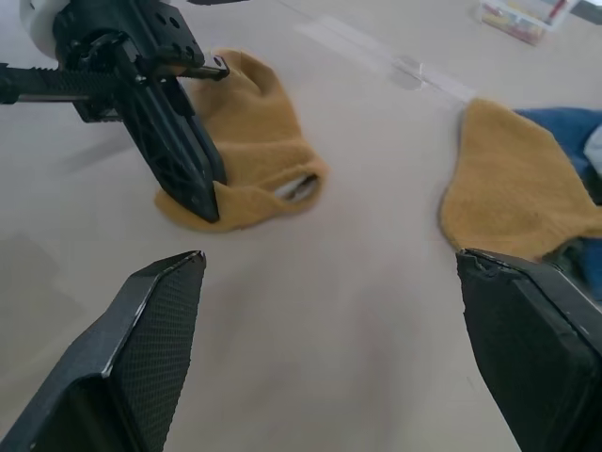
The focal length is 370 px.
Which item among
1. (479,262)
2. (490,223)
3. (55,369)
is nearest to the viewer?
(55,369)

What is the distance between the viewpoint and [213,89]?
0.795ft

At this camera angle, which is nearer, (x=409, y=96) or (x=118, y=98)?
(x=118, y=98)

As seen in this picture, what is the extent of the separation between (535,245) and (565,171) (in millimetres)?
84

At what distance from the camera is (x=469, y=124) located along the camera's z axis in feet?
0.942

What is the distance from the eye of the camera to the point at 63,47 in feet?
0.554

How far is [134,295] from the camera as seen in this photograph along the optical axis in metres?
0.070

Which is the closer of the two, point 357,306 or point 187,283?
point 187,283

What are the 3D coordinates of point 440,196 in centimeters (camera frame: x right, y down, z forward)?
(9.5, -2.0, 24.5)

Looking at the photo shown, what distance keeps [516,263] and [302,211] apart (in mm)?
137

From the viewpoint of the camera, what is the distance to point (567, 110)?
0.316 metres

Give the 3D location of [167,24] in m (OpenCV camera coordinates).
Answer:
(-0.063, -0.098, 0.179)

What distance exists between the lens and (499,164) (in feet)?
0.846

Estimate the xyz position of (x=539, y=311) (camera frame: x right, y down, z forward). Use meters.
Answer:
(0.042, 0.015, 0.064)

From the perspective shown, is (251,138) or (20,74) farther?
(251,138)

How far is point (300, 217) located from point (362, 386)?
93mm

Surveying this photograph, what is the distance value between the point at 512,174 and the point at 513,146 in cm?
3.5

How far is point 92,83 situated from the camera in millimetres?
157

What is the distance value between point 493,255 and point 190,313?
0.074 m

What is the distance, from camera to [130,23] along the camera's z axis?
0.165 metres

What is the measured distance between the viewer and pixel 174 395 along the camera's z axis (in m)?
0.076

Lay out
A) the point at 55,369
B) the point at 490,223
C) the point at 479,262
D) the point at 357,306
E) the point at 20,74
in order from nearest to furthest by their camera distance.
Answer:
the point at 55,369
the point at 479,262
the point at 20,74
the point at 357,306
the point at 490,223

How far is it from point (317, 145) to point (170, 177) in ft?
0.344
